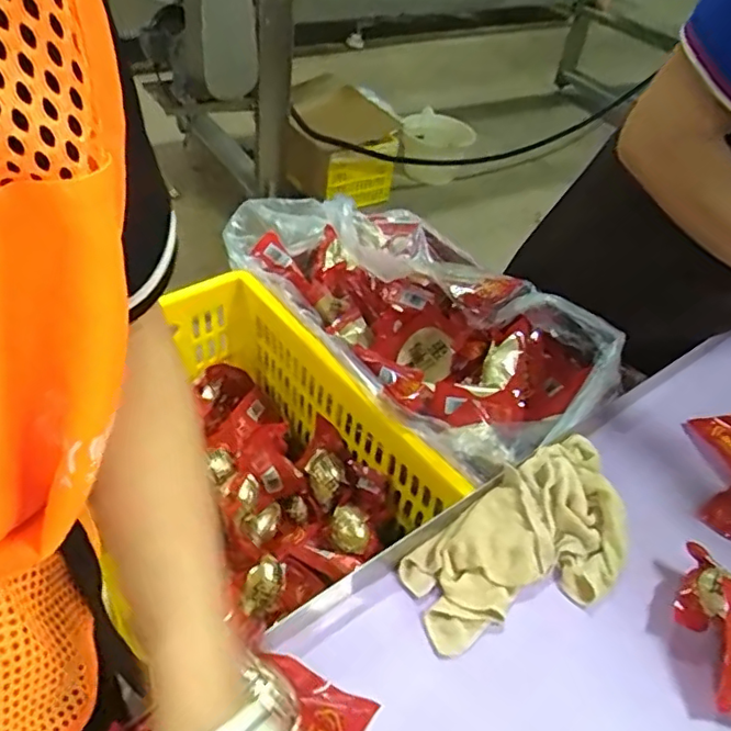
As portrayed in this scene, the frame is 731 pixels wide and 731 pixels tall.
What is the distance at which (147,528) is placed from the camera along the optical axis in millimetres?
306

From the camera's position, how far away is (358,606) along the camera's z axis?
499mm

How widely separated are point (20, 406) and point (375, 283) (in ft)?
2.093

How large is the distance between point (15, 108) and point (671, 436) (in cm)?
66.7

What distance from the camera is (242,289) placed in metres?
0.820

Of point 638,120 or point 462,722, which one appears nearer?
point 462,722

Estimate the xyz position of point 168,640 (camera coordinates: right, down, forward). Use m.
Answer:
(-0.091, 0.127, 0.291)

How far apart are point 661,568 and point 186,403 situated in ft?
1.474

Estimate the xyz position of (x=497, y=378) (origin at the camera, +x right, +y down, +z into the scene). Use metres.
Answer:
(0.148, 0.014, 0.705)

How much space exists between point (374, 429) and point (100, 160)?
540mm

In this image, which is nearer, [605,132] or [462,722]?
[462,722]

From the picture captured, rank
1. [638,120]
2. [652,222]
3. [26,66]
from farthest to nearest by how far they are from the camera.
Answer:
[652,222]
[638,120]
[26,66]

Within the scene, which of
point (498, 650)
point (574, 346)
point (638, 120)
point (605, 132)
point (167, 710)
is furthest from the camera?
point (605, 132)

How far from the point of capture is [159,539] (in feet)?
1.003

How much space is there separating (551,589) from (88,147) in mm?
491

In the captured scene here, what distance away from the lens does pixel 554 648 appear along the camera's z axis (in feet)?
1.642

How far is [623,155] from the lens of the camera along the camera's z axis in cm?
58.6

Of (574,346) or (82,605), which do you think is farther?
(574,346)

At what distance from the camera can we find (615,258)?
74.9cm

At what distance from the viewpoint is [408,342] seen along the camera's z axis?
78.8cm

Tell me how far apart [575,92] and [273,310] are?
2.285 m

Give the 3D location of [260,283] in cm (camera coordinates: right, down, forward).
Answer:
(-13.3, -10.4, 80.1)

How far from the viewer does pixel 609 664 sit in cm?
49.5
